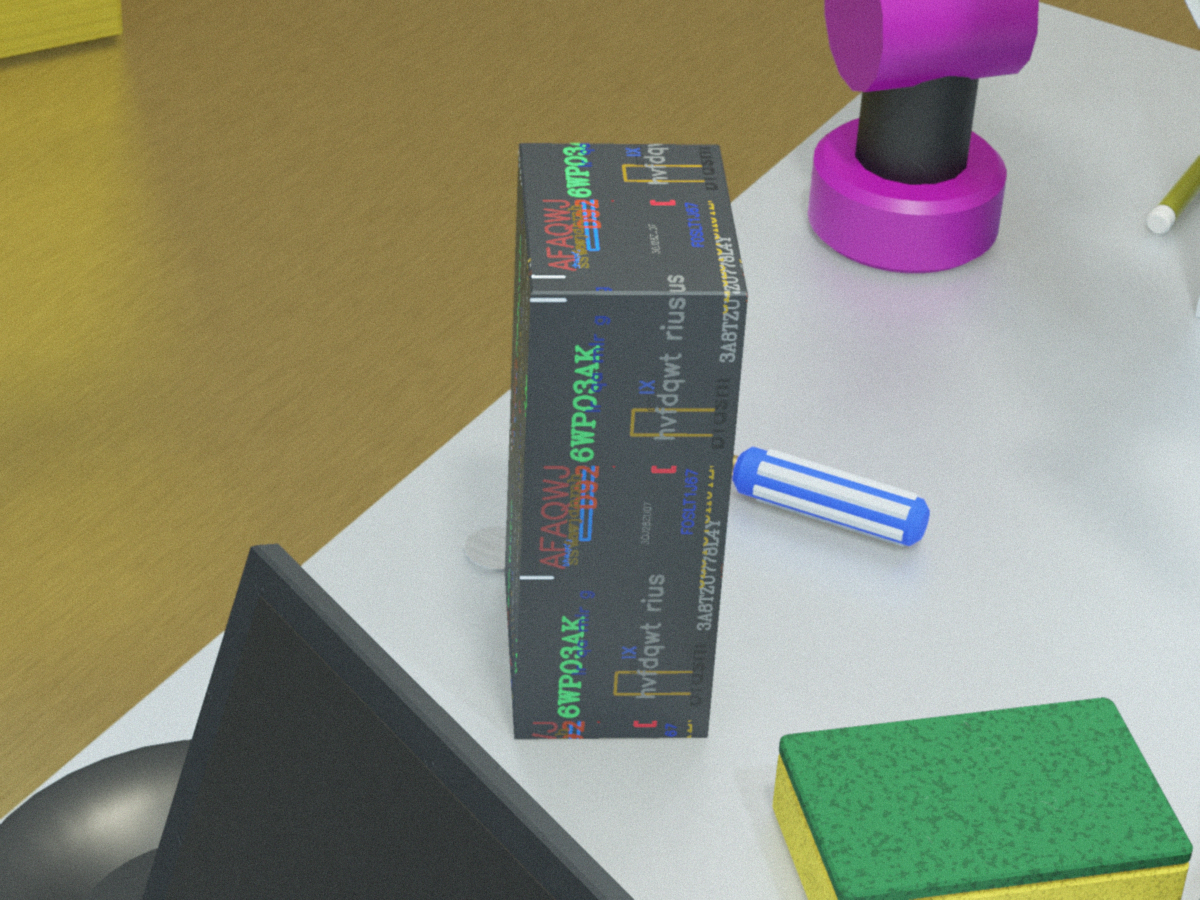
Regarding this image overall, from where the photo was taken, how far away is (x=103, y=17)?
3.00 meters

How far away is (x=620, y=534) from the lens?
2.908 ft

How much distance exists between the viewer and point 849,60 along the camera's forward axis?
3.770 ft

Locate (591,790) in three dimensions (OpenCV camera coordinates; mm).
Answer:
(-3, 110, 917)

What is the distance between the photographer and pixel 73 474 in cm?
240.2

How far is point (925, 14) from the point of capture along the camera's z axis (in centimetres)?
111.4

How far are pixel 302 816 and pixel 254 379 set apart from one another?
6.230ft

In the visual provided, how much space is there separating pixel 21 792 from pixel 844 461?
1168 millimetres

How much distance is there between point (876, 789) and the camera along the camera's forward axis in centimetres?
87.8

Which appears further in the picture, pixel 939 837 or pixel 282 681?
pixel 939 837

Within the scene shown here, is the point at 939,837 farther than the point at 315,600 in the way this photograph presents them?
Yes

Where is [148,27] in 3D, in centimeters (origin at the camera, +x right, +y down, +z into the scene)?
(-48.7, -45.6, 305.2)

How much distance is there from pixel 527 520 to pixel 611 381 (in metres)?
0.06

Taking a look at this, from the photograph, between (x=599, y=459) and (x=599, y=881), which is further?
(x=599, y=459)

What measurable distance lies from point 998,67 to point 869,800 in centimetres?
38.5

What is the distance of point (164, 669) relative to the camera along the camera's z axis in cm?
220.5

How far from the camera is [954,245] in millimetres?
1171
